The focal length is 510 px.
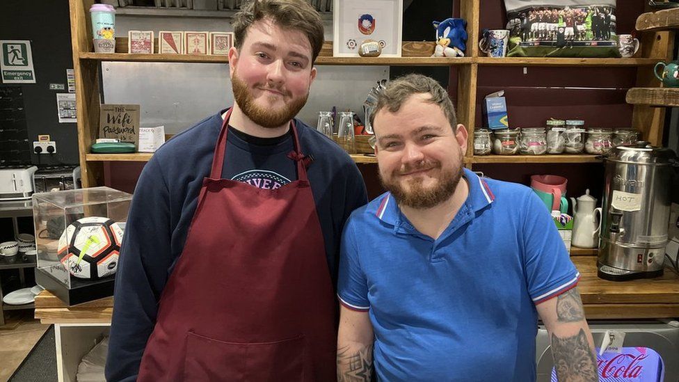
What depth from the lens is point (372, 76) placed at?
12.3ft

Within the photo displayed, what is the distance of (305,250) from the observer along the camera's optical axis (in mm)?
1437

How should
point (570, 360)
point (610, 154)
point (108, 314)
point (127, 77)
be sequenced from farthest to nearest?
point (127, 77)
point (610, 154)
point (108, 314)
point (570, 360)

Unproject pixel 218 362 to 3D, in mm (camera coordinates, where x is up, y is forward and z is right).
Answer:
(-467, 1377, -328)

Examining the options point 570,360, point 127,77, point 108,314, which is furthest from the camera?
point 127,77

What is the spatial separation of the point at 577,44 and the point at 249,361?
2269mm

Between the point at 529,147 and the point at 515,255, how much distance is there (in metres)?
1.52

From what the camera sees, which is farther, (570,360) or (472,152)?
(472,152)

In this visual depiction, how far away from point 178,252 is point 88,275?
0.83 metres

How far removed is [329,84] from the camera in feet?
12.4

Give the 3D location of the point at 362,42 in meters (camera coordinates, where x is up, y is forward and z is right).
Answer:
(0.77, 2.63, 0.12)

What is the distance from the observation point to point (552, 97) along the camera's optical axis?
9.66 ft

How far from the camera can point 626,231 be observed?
2355 mm

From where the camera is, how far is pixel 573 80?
293 centimetres

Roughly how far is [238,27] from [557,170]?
2246mm

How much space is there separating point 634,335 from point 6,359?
3.82 metres

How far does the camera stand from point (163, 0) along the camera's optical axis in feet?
12.6

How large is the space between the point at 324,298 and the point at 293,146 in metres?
0.46

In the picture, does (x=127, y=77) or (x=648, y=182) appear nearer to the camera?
(x=648, y=182)

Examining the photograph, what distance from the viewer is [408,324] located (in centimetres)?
138

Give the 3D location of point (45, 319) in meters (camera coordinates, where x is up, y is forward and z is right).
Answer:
(-0.52, 2.03, -1.18)

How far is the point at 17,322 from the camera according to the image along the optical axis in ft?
13.3

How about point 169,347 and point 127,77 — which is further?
point 127,77
